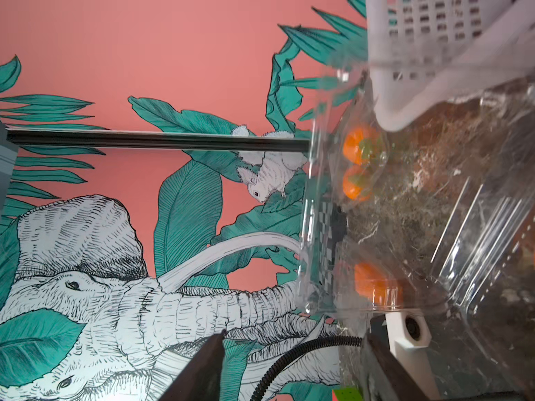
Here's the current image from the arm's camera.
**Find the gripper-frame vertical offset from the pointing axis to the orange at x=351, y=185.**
You'd move 52 millimetres down.

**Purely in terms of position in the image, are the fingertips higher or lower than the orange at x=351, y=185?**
The fingertips are lower in the image.

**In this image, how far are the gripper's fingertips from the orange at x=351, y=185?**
Around 336 millimetres to the orange at x=351, y=185.

